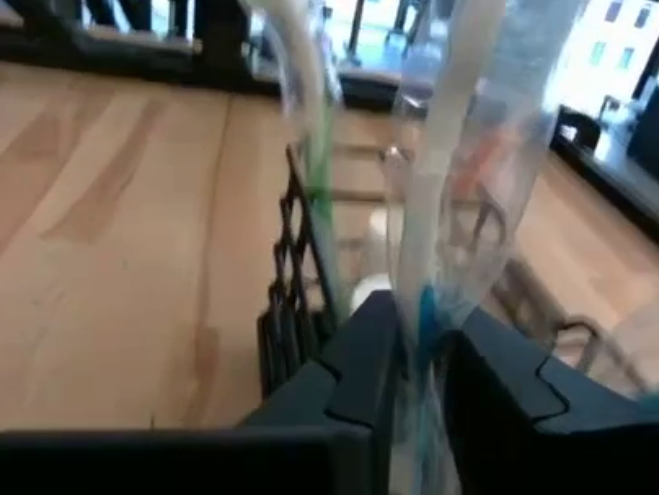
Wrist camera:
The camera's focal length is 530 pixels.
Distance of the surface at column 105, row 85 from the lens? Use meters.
0.500m

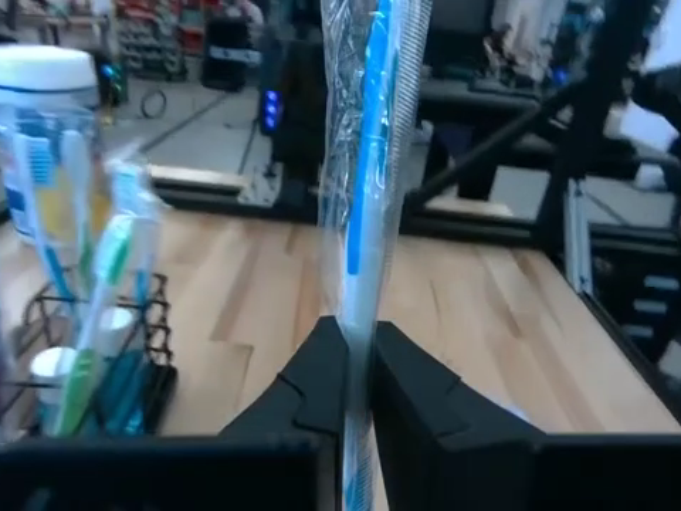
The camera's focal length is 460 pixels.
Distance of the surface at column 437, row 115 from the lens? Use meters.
1.015m

